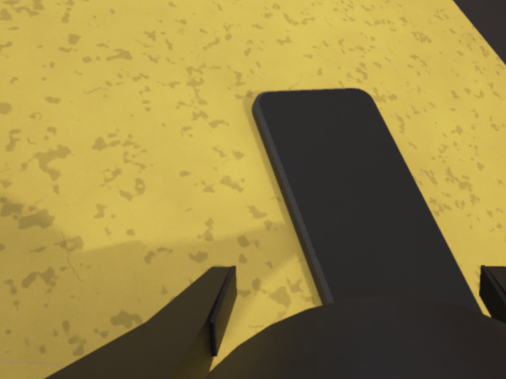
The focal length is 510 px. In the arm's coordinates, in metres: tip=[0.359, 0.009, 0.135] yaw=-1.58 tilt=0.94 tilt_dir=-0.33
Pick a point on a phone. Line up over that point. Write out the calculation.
Phone: at (355, 199)
Going straight down, the gripper lands at: (300, 327)
Error right in the image ≈ 0.022 m
Error up in the image ≈ 0.059 m
Image right, in the arm's axes = (cos(yaw), sin(yaw)) = (cos(-1.58), sin(-1.58)) = (-0.009, -1.000)
Image up, in the arm's axes = (-sin(yaw), cos(yaw)) = (1.000, -0.009)
Move = error right · image right + error up · image up = 0.022 · (-0.009, -1.000) + 0.059 · (1.000, -0.009) = (0.059, -0.023) m
New position = tip + move = (0.359, 0.009) + (0.059, -0.023) = (0.418, -0.014) m
Distance to move = √(0.059² + (-0.023)²) = 0.063 m
Lined up already (within 0.02 m)? 0.063 ≥ 0.02, so no
